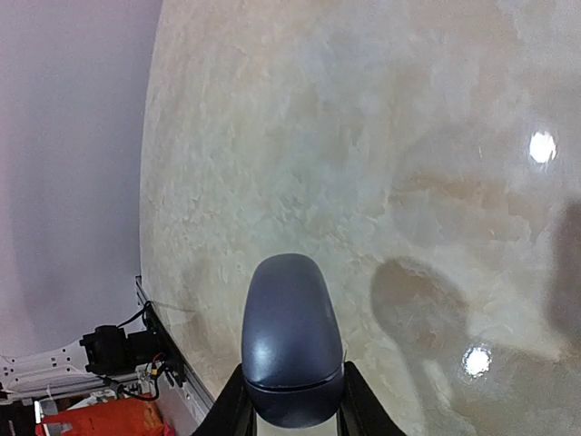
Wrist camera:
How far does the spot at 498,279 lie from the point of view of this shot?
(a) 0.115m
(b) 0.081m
a
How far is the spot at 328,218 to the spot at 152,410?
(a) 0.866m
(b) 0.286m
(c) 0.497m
a
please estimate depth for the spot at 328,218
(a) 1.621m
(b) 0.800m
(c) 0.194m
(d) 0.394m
c
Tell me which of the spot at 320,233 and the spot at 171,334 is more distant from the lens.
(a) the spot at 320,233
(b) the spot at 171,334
b
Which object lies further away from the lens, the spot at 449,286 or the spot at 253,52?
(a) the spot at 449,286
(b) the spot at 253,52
b
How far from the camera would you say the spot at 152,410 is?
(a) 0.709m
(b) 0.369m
a
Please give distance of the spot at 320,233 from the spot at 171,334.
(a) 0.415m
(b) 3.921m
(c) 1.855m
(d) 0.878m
a
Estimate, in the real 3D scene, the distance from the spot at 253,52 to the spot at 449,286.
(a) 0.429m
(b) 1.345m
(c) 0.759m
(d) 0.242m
d
